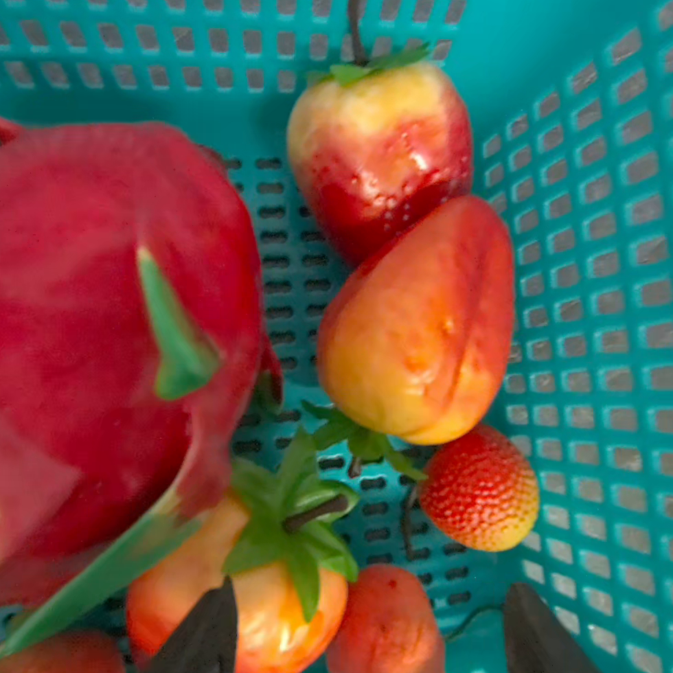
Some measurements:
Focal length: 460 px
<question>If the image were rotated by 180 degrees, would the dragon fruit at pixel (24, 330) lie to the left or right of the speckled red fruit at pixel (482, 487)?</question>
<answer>right</answer>
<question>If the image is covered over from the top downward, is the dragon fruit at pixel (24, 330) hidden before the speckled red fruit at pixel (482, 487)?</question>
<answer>yes</answer>
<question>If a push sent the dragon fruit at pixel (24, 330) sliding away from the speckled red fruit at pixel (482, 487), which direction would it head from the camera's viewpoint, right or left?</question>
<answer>left</answer>
